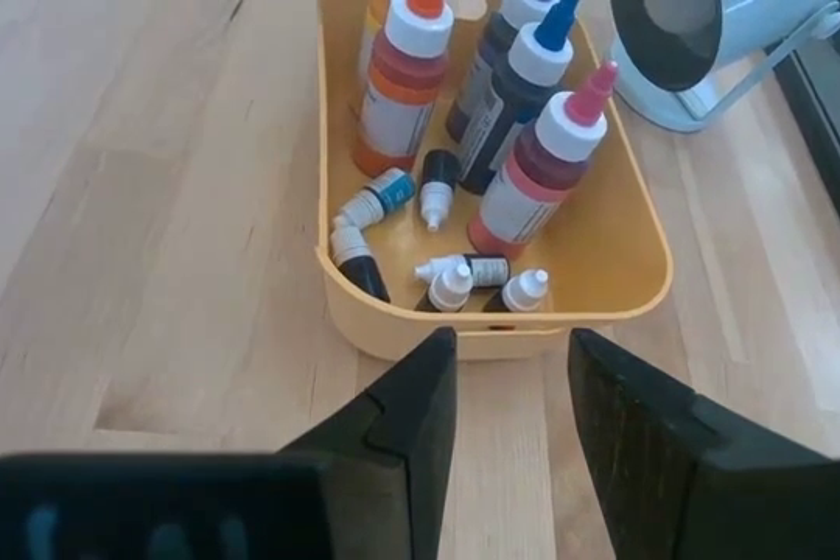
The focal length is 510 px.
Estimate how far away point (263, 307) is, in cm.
23.2
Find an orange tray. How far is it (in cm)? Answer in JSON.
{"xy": [599, 248], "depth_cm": 25.4}
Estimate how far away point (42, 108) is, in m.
0.244
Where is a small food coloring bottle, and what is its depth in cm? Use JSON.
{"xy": [409, 59], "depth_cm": 21.6}
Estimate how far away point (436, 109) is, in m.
0.327
